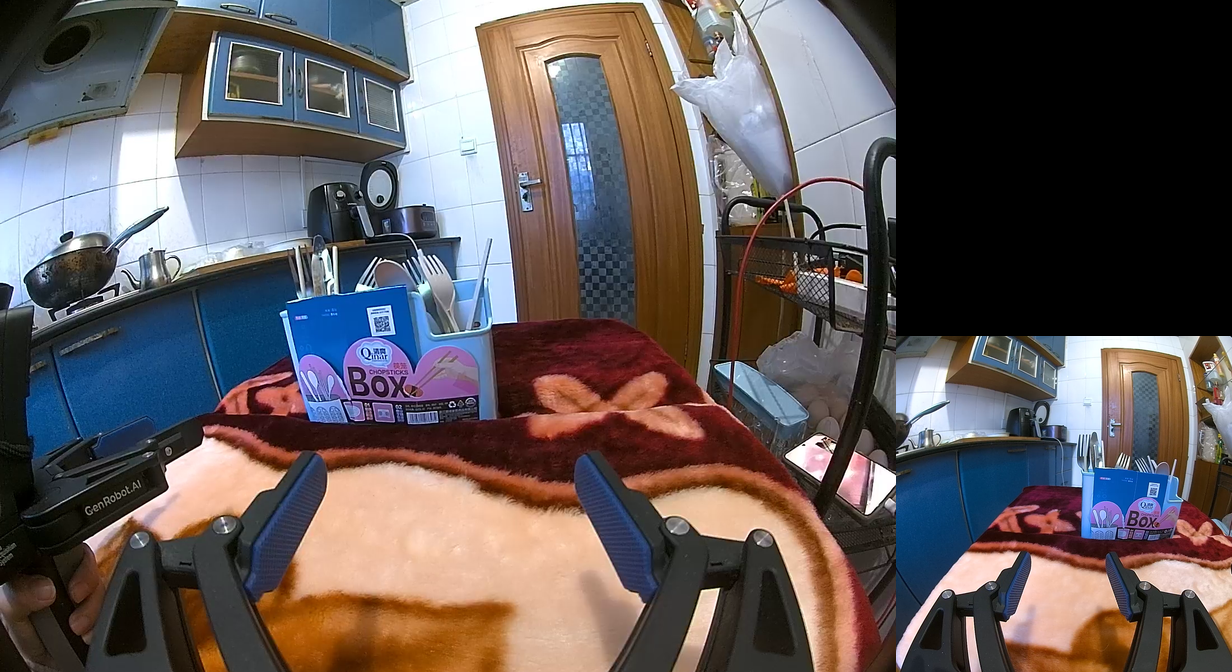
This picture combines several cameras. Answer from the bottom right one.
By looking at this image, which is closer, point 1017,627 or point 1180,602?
point 1180,602

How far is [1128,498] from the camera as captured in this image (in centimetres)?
22.9

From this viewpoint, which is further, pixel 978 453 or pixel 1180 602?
pixel 978 453

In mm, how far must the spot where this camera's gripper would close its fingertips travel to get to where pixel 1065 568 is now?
76

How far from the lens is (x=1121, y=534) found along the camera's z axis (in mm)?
250

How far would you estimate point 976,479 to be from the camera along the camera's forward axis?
1.977ft

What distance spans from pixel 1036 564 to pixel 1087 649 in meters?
0.129

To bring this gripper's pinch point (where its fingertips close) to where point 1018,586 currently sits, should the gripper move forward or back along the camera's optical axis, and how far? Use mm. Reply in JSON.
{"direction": "back", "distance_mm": 41}

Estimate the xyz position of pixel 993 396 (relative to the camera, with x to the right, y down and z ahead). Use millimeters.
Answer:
(-618, -938, 1055)

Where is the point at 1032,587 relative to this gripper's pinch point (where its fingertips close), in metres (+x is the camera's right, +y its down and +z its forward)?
(-0.041, 0.053, 0.032)

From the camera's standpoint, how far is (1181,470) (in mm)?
1202

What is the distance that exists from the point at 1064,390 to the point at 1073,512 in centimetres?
162.2

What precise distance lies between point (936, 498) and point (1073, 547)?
0.527 meters

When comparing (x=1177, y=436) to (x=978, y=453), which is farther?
(x=1177, y=436)

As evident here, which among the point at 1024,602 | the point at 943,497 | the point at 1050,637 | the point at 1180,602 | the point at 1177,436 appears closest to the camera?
the point at 1180,602

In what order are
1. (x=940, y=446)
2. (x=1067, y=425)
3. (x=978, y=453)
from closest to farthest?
1. (x=940, y=446)
2. (x=978, y=453)
3. (x=1067, y=425)

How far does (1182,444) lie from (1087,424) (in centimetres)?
96.1

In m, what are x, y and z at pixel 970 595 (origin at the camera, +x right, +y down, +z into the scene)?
(-0.053, 0.050, 0.067)

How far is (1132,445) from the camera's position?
1.329m

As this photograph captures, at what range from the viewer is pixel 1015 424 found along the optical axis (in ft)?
3.593

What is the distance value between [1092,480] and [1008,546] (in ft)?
0.541

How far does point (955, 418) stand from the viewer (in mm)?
815

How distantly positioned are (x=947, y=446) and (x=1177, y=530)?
2.435 ft

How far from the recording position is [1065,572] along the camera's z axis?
7.31 inches

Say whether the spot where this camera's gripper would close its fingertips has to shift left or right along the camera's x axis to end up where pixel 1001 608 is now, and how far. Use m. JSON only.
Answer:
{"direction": "left", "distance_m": 0.036}

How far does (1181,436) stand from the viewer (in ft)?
3.600

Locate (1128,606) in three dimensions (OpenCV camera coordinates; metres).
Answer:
(0.032, 0.050, 0.062)
